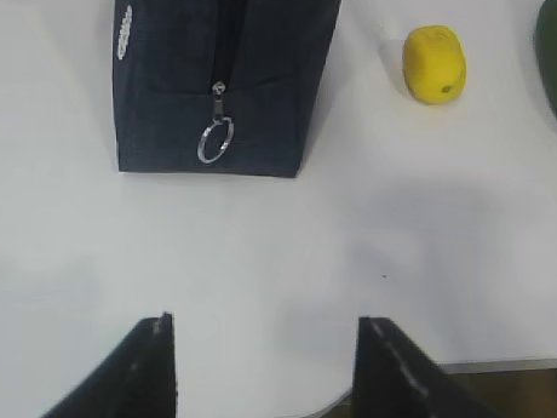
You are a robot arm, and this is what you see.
How far back from the lens is the point at column 437, row 173?
45.4 cm
Estimate the camera's range to the bag near column 224, row 43.
31.9 cm
Less than 90 cm between the lens and the point at column 7, row 73?
Yes
Along the viewing direction, how far away is the point at column 81, row 273?
37.2 cm
Is the lemon near column 435, row 62 further away from the camera than the point at column 269, row 1?
Yes
How far off is the point at column 53, row 138 from whoever took this picture?
42.8 cm
